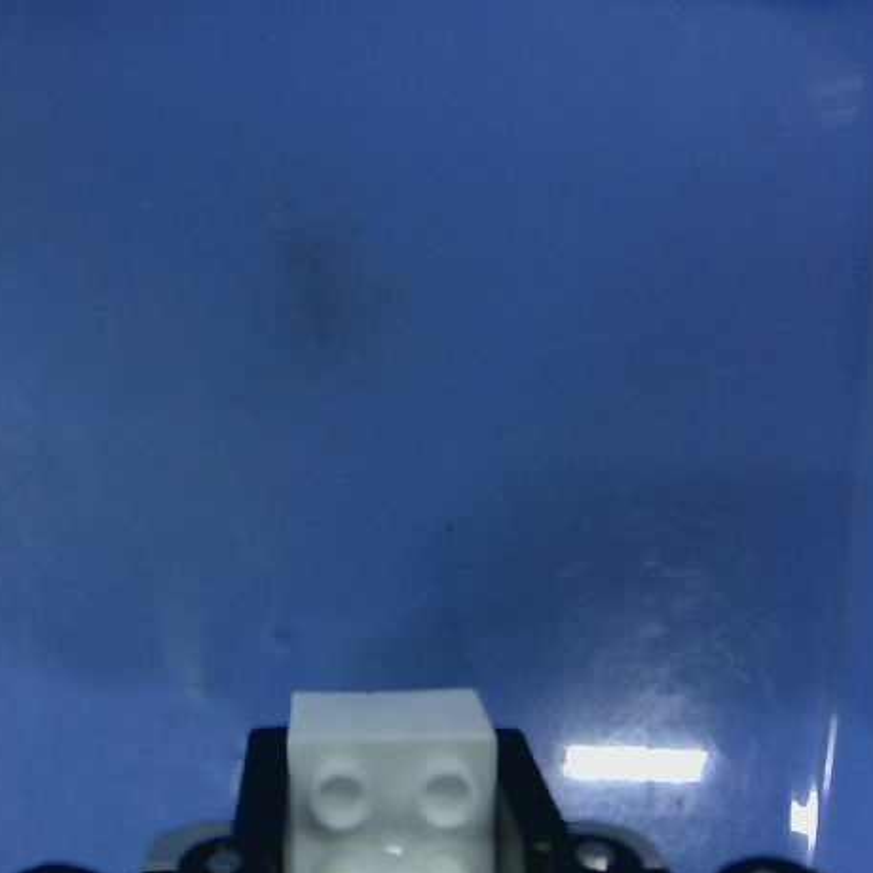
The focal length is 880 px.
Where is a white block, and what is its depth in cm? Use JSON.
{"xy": [393, 769], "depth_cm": 13.4}
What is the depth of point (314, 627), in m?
0.175
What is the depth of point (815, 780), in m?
0.175
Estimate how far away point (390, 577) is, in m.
0.174
